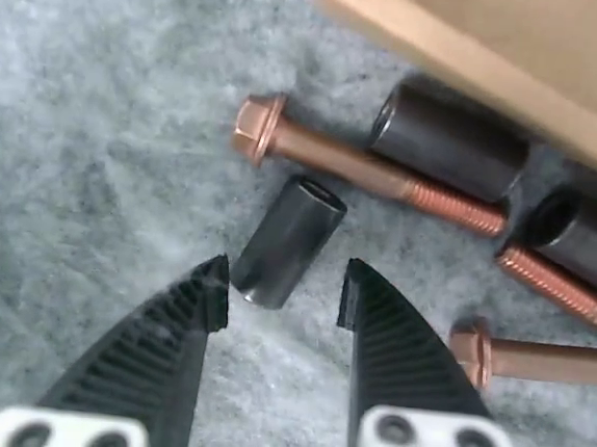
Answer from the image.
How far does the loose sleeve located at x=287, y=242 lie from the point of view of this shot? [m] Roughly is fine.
Roughly 0.12 m.

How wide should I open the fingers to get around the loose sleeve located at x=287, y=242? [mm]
I'd say 17 mm.

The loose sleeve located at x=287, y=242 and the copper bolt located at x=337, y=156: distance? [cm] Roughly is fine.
Around 3 cm.

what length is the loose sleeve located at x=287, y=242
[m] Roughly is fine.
Probably 0.04 m.

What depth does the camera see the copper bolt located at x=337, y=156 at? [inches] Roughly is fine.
It's roughly 5 in from the lens.

